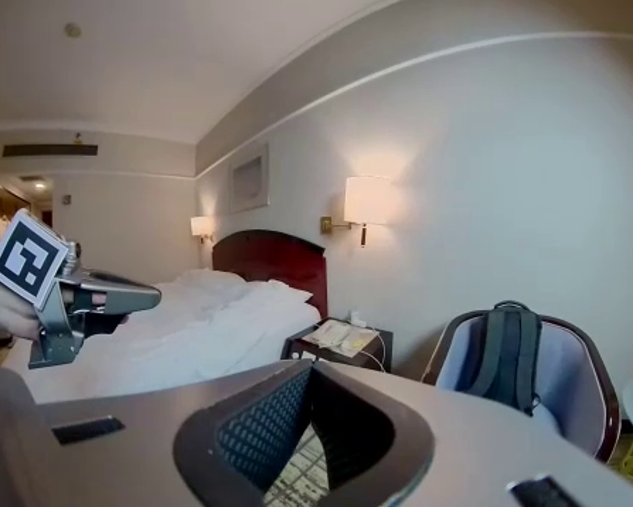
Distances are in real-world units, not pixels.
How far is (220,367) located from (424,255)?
123.2 cm

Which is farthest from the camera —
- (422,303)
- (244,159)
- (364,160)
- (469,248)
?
(244,159)

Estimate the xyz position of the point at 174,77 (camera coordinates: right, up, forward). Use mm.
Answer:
(-1507, 1906, 1644)

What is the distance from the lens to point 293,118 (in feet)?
5.510

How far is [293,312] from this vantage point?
147.6 centimetres

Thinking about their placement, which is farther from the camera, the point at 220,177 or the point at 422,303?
the point at 220,177

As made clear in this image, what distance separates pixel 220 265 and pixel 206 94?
7.225 ft

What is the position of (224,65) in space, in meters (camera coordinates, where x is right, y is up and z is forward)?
(-0.924, 1.923, 1.661)

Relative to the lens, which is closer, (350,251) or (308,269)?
(350,251)

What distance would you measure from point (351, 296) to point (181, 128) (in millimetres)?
3415

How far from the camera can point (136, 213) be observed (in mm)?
2625

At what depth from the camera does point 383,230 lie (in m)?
1.291

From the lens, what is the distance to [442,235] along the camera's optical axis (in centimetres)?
106.9

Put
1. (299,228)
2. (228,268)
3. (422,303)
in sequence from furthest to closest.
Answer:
1. (228,268)
2. (299,228)
3. (422,303)

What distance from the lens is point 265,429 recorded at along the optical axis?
0.072 m

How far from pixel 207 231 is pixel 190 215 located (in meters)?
0.781

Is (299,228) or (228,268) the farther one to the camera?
(228,268)

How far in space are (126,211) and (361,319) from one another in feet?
11.420

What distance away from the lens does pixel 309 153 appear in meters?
1.604

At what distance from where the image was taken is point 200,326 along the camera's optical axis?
109.4cm

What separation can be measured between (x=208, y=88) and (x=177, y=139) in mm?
1472

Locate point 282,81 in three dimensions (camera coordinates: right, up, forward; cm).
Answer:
(-31.9, 167.9, 174.0)

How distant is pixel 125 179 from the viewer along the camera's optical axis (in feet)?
8.033
